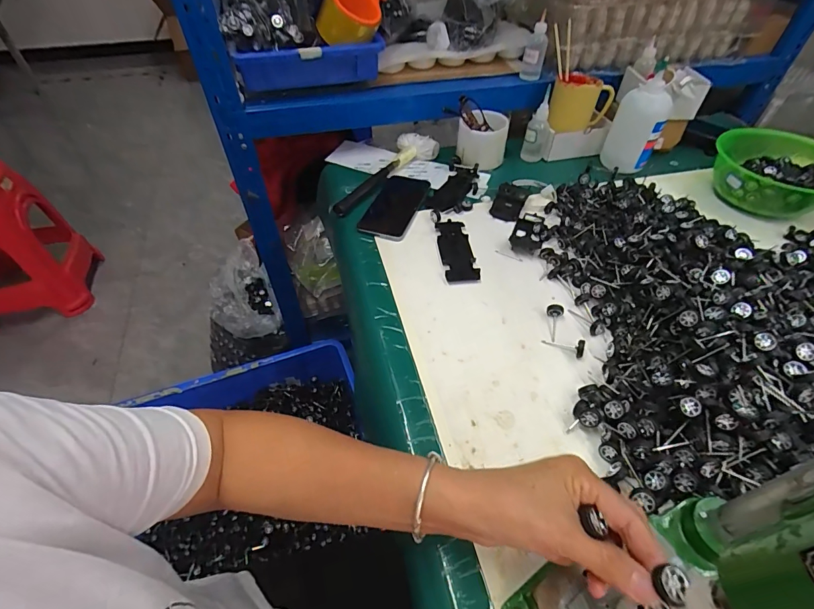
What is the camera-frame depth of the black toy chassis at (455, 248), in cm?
58.5
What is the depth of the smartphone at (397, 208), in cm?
66.1
